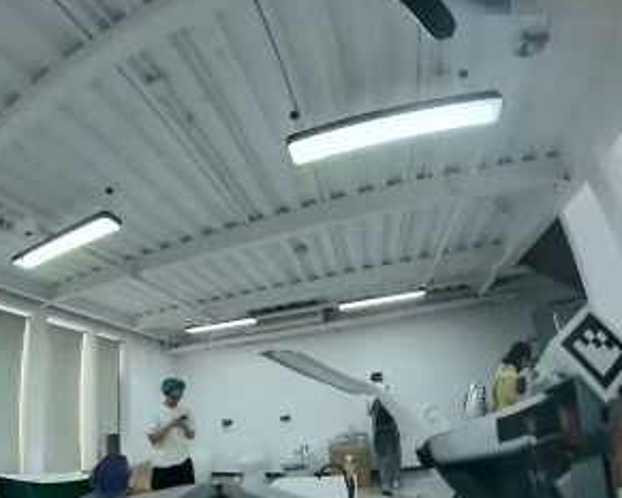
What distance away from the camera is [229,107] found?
1.749 metres

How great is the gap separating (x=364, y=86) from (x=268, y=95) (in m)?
0.530

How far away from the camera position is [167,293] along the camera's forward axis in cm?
376.2

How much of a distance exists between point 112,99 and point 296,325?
12.579 ft

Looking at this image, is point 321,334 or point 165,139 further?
point 321,334

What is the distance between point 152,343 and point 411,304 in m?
4.159

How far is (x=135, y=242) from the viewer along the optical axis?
2657 mm

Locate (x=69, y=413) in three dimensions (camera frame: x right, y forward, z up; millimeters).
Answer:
(-2923, 2852, -1977)

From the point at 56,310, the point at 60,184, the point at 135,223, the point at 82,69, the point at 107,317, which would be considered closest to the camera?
the point at 82,69

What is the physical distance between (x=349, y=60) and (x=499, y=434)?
1834 mm

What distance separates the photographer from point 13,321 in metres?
2.494

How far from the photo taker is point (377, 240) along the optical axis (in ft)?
11.678

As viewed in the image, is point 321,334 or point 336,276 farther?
point 321,334

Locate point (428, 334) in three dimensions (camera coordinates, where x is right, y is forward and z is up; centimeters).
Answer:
(175.8, 472.5, -117.9)

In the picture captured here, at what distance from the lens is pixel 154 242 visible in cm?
273.2

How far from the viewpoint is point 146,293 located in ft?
12.100

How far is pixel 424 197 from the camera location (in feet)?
8.650

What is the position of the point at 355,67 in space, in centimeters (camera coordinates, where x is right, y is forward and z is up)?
(26.9, 171.6, 95.3)

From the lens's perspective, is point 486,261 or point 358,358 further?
point 358,358

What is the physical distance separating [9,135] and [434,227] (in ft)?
11.794

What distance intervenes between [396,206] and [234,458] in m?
4.270

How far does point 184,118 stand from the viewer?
1.712m

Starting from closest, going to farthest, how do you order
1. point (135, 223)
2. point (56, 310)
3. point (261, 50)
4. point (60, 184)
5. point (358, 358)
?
1. point (261, 50)
2. point (60, 184)
3. point (135, 223)
4. point (56, 310)
5. point (358, 358)
